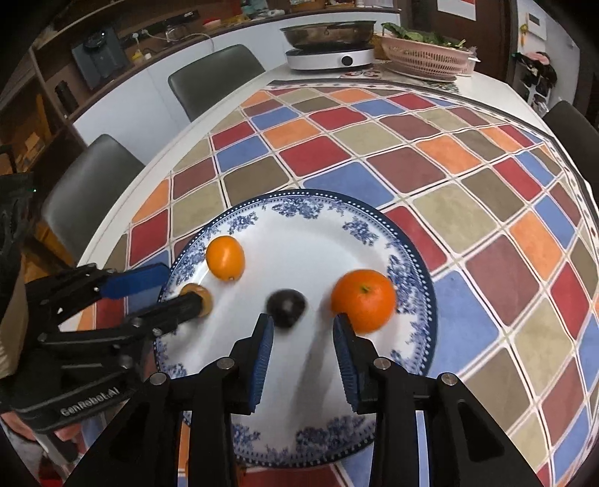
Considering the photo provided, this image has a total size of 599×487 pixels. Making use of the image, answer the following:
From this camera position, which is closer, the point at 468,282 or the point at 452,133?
the point at 468,282

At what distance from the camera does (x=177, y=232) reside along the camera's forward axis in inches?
9.11

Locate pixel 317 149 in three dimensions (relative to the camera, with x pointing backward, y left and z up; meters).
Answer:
(-0.259, -0.017, 0.132)

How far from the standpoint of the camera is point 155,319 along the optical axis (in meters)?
0.10

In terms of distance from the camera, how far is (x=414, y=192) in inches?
7.79

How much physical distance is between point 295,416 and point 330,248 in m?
0.12

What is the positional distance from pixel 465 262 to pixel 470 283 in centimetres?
1.9

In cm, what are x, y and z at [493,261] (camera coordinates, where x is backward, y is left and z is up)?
(-14.7, -16.3, -0.3)

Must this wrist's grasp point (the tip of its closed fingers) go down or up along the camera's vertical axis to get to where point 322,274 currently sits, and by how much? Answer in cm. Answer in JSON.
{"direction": "up", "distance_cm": 2.4}

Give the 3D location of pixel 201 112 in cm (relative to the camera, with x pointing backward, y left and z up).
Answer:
(-56.7, 31.7, 45.4)

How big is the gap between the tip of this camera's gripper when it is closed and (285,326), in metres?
0.02

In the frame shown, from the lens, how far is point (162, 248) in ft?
0.74

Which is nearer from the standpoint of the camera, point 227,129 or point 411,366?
point 411,366

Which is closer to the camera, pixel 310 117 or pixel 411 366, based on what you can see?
pixel 411 366

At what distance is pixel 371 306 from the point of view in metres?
0.12

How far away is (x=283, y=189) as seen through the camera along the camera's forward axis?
0.754ft

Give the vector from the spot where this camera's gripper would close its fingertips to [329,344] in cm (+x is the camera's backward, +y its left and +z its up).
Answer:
(-1.4, -1.6, -2.0)

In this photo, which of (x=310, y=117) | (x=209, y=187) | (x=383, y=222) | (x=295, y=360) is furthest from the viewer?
(x=310, y=117)

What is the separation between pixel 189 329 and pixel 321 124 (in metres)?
0.30

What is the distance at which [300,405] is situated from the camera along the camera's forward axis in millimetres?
124

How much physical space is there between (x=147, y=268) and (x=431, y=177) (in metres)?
0.27

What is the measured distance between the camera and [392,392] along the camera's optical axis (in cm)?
6.1

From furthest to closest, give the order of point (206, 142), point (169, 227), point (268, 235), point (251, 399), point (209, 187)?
point (206, 142) > point (209, 187) > point (169, 227) > point (268, 235) > point (251, 399)

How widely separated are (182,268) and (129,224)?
0.18 m

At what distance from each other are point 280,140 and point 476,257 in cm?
27.3

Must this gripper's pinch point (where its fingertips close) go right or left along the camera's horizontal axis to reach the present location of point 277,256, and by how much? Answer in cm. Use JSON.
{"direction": "left", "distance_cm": 2.1}

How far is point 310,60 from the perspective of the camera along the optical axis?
41.3 cm
